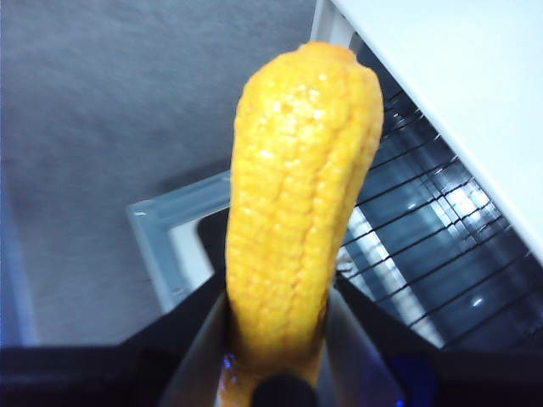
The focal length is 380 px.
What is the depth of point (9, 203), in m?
0.353
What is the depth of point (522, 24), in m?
0.222
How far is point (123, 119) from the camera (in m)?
0.407
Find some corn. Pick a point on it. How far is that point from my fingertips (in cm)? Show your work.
Where the fingertips would meet: pixel (277, 276), depth ≈ 13.4 cm
Corn: pixel (297, 195), depth ≈ 9.1 cm
Forward = object depth - fingertip depth = 9.1 - 13.4 = -4.3 cm
Right of the fingertips ≈ 0.5 cm
Down from the fingertips ≈ -2.8 cm
Total distance = √(forward² + right² + down²) = √((-4.3)² + 0.5² + (-2.8)²) = 5.2 cm
